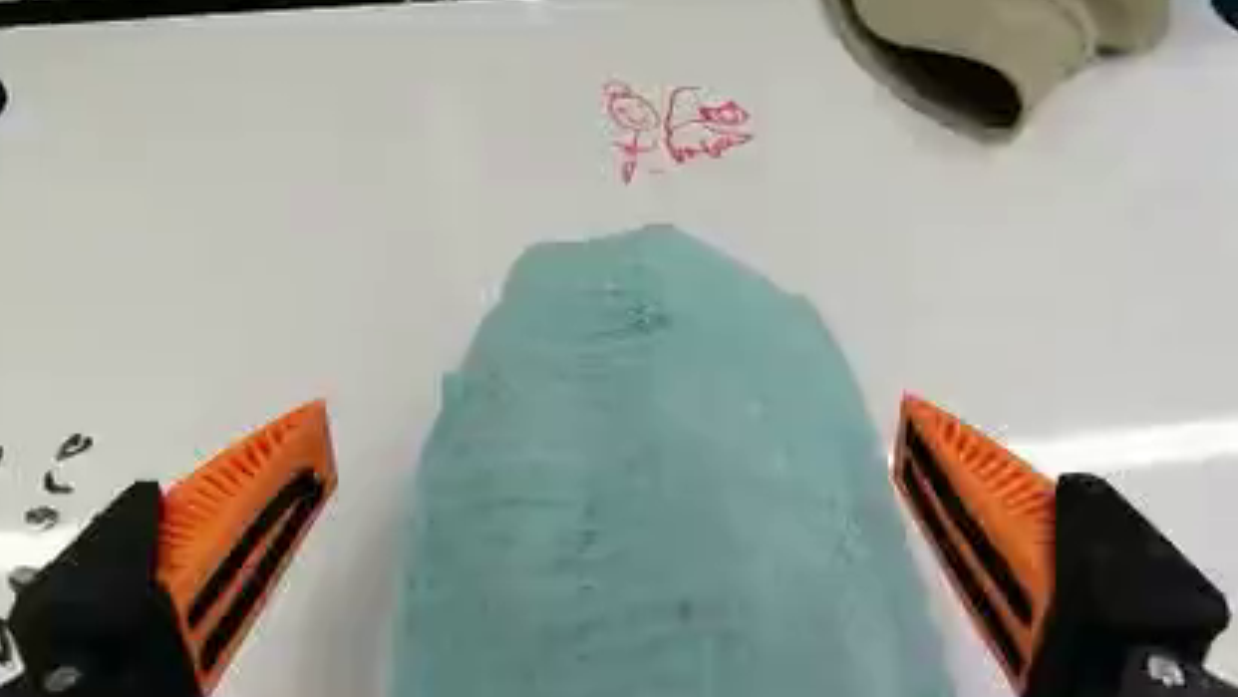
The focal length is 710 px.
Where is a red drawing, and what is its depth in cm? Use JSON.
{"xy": [701, 127], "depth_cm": 38.1}
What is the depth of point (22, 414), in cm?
25.8
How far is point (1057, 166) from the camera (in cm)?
36.0
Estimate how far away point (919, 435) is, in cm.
16.7
